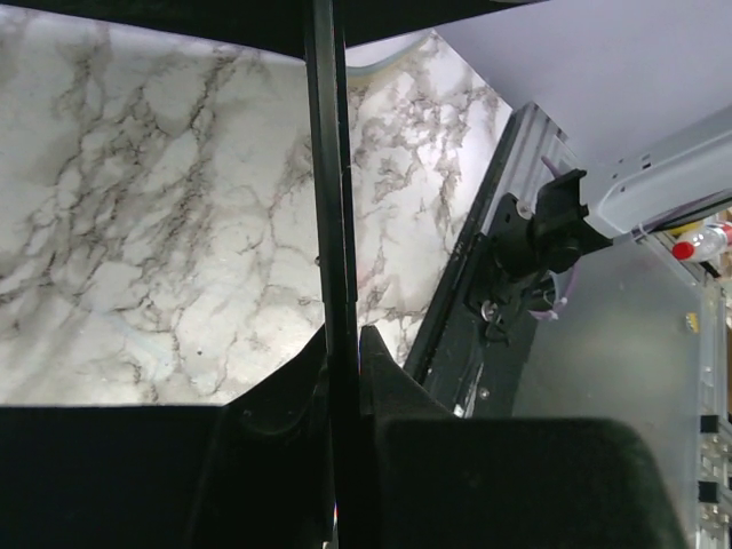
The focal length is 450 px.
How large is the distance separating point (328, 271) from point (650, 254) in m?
0.872

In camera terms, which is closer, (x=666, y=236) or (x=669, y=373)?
(x=669, y=373)

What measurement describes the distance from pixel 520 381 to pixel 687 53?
488 millimetres

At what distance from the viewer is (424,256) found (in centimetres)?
52.0

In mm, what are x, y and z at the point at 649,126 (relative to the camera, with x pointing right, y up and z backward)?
(430, 236, -680)

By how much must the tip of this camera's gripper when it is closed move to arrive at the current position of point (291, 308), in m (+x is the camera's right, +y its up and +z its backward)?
(-0.066, -0.007, -0.266)

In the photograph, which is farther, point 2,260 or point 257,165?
point 257,165

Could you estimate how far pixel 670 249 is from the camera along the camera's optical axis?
32.47 inches

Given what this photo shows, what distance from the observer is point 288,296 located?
41.8cm

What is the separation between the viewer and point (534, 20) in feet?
2.071

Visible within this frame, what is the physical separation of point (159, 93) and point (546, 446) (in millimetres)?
467

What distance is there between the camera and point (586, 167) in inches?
30.39

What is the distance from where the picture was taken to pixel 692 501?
645 mm

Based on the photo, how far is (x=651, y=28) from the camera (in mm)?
582

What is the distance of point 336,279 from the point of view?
8.8 cm

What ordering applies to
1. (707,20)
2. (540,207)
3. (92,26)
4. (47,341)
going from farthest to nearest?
(707,20), (540,207), (92,26), (47,341)

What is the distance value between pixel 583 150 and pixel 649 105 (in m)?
0.116

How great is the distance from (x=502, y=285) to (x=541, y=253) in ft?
0.216

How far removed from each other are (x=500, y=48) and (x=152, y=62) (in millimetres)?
506

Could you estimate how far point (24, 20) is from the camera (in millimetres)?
367

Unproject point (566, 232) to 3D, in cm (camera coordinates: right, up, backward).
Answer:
(20.9, 5.0, -47.2)

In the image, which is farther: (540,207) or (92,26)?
(540,207)

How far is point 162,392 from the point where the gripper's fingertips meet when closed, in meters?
0.254

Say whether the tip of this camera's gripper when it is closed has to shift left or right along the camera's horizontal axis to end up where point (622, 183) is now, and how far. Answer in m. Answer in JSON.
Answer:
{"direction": "right", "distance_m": 0.242}

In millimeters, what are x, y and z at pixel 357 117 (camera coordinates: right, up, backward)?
(-14, 193, -529)

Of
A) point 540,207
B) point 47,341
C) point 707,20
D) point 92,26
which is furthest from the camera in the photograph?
point 707,20

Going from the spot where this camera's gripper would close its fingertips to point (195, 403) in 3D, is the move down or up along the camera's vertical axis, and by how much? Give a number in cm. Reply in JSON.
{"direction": "down", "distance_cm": 7.8}
